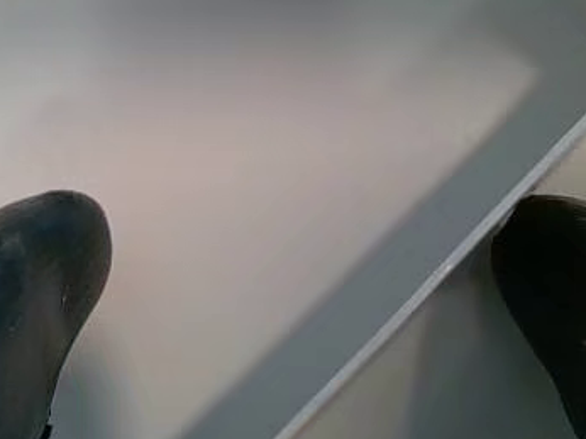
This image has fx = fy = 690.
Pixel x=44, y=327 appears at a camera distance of 3 in.
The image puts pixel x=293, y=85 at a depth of 5 in.
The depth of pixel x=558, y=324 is 4 in.
